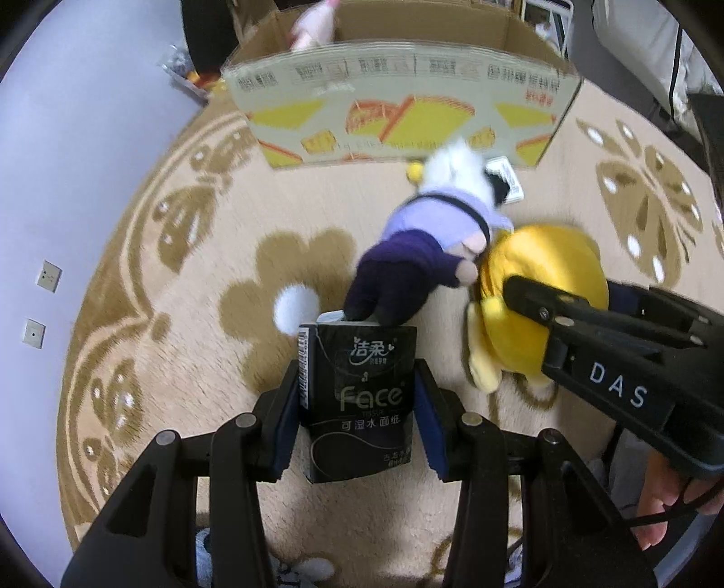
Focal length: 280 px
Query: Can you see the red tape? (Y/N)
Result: N
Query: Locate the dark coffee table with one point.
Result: I don't see the dark coffee table anywhere in the frame.
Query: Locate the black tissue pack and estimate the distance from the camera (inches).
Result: (357, 398), 3.9 inches
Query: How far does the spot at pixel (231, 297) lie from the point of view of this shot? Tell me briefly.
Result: 7.3 inches or so.
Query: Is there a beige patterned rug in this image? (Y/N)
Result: Y
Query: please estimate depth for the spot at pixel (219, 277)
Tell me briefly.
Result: It's 7.6 inches away.
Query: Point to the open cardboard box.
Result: (398, 109)
